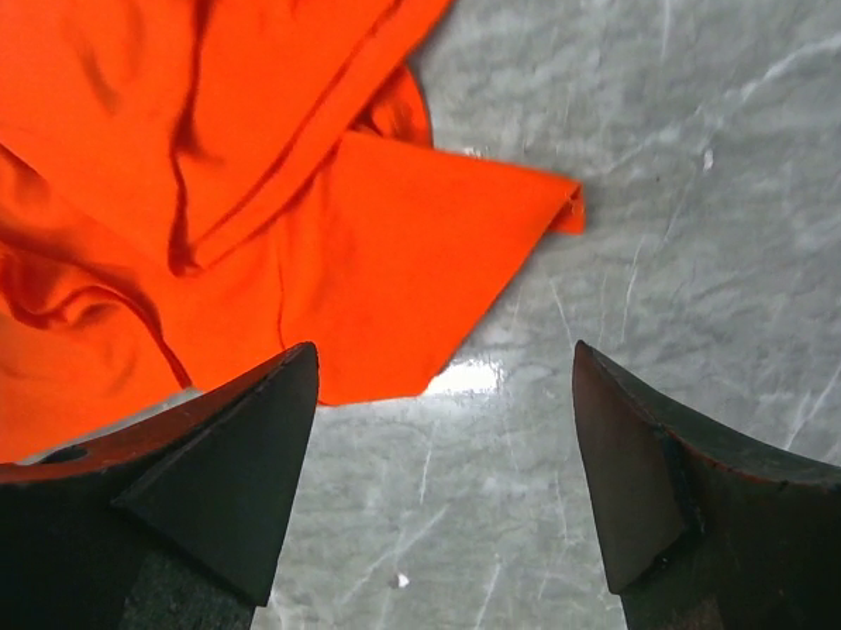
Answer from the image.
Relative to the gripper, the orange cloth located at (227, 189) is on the left.
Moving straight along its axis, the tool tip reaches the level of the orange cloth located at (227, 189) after 0.13 m.
